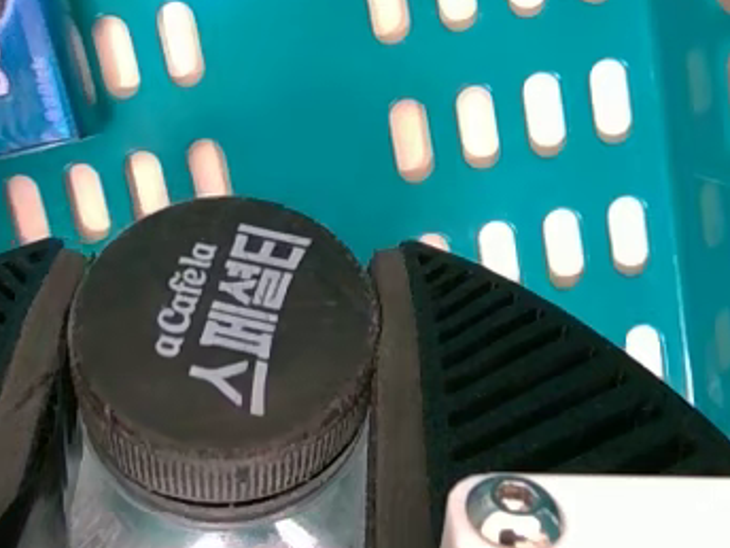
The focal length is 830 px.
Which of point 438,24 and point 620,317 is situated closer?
point 438,24

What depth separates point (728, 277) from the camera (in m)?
0.217

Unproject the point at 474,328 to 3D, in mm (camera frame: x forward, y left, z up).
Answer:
(104, -13, -6)

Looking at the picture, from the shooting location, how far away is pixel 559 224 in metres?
0.233

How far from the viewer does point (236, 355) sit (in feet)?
0.325

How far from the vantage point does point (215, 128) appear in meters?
0.221

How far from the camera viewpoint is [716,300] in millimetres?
225

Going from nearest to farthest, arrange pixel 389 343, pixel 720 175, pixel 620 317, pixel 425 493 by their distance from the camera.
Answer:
pixel 425 493 → pixel 389 343 → pixel 720 175 → pixel 620 317

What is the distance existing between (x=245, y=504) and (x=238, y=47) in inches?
5.77

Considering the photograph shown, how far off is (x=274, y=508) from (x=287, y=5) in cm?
14.9

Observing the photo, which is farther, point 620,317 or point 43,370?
point 620,317

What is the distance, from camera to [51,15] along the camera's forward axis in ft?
0.633

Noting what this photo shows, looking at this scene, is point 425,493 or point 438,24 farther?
point 438,24

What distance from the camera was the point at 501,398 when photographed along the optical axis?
0.307ft

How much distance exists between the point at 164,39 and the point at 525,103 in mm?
98

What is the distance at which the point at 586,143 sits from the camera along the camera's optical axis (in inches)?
8.94

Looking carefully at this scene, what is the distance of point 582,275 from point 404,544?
0.174m

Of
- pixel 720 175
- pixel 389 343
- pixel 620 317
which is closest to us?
pixel 389 343

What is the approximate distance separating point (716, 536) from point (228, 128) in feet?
0.575

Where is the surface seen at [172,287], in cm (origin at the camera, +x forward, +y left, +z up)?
(10.4, 2.4, -0.2)

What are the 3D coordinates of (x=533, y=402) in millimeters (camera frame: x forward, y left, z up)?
(91, -18, -13)

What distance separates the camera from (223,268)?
0.107 meters
